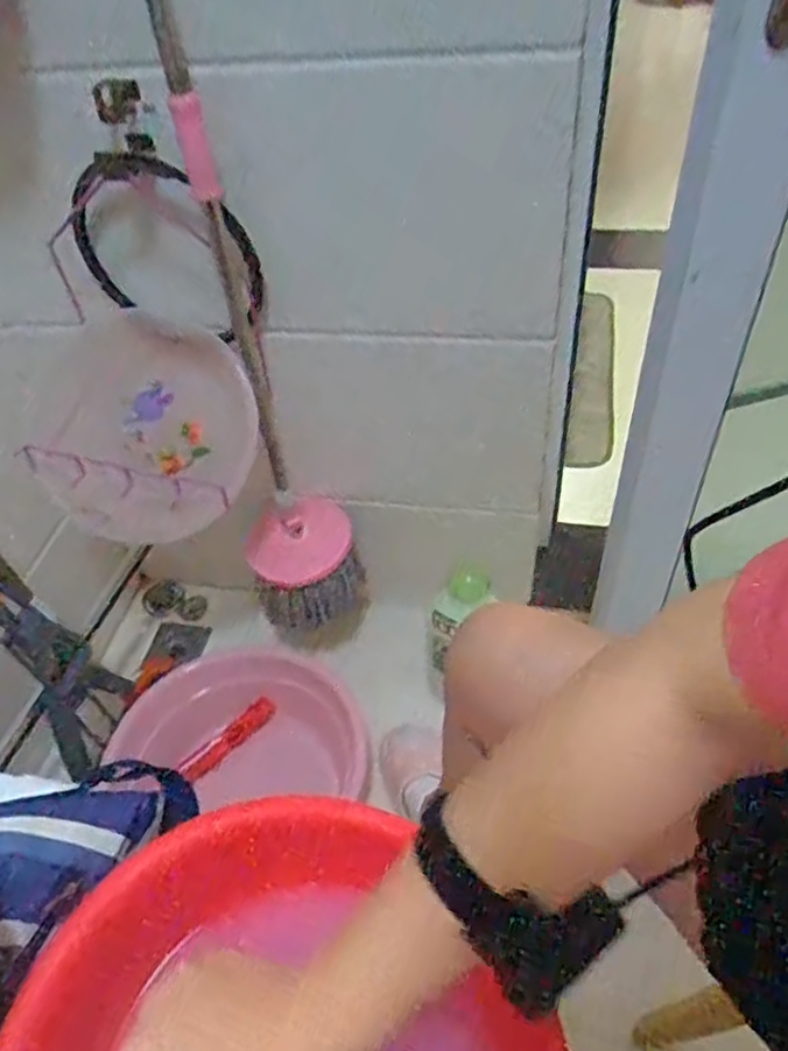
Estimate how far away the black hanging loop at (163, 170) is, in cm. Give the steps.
Edge pixels: (74, 240), (251, 240)
True span ~ 20.7 cm
Span in pixels = 251 - 74 = 177 px
Focal length ~ 720 px
Depth = focal length * true span / span in pixels = 720 * 20.7 / 177 = 84.2 cm
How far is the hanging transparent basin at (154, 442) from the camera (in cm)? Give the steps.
Edge pixels: (22, 440), (260, 439)
True span ~ 33.4 cm
Span in pixels = sqrt((260 - 22)**2 + (440 - 439)**2) = 238 px
Depth = focal length * true span / span in pixels = 720 * 33.4 / 238 = 101.0 cm
